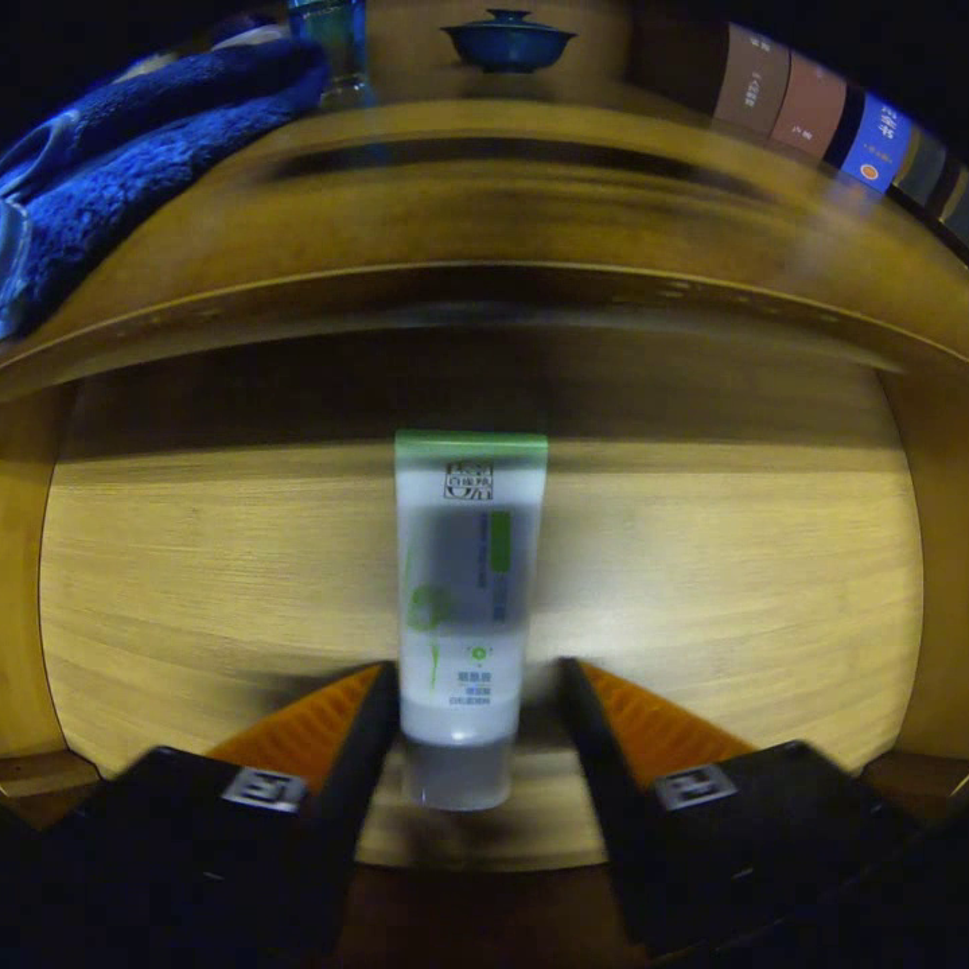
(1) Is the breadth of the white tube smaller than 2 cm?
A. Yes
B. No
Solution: B
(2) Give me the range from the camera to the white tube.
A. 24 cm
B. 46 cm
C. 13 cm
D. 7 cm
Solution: C
